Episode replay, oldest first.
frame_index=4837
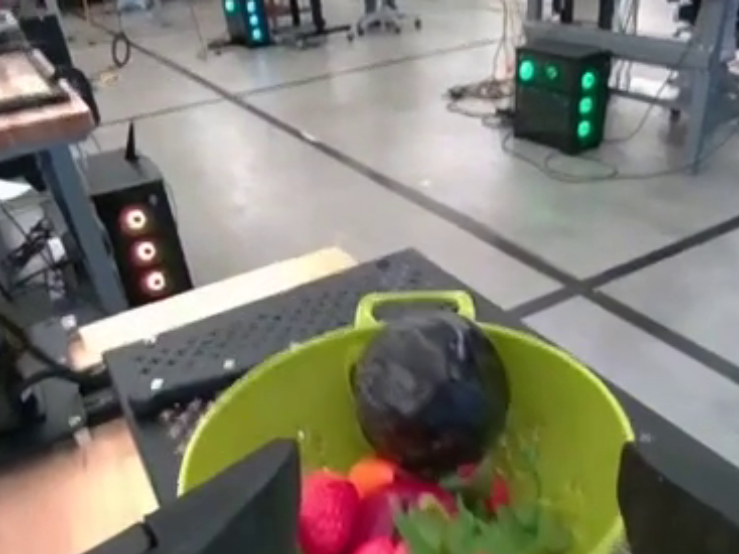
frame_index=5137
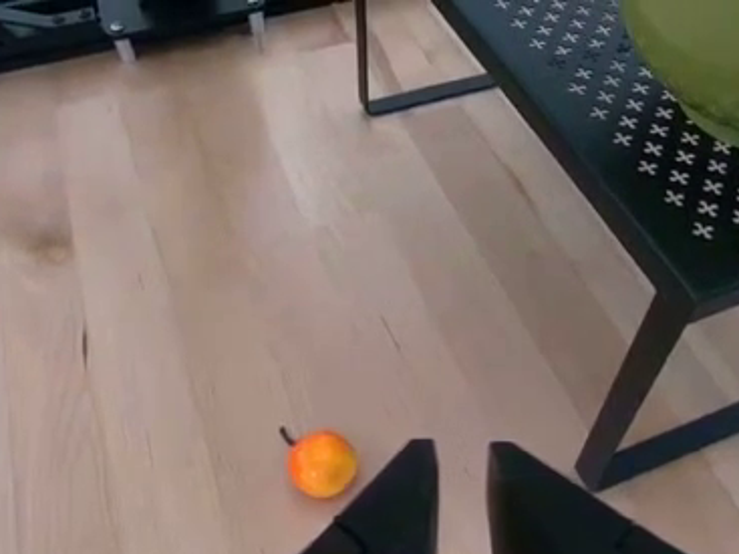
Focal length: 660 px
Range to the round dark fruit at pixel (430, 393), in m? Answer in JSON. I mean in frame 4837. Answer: {"value_m": 0.232}
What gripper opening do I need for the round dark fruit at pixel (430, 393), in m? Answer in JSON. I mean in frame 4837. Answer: {"value_m": 0.058}
